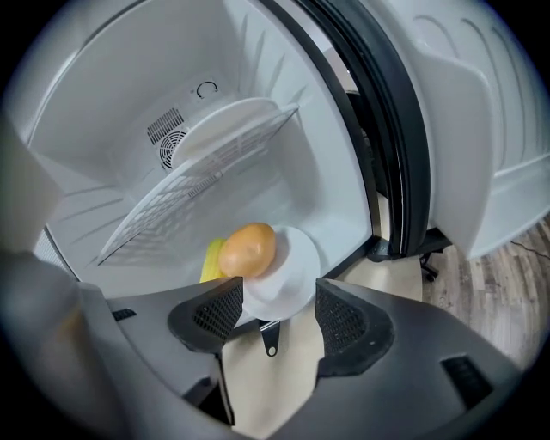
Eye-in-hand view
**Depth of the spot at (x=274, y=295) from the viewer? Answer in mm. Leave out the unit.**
136

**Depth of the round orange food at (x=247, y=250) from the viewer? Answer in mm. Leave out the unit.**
144

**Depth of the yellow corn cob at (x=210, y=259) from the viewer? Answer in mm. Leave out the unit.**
195

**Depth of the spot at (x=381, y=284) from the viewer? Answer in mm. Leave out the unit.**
130

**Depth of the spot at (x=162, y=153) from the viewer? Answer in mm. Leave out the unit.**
205

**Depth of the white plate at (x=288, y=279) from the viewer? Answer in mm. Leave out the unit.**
145

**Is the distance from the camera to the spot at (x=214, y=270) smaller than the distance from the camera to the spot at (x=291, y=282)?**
nope

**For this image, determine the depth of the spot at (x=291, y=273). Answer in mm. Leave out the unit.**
149

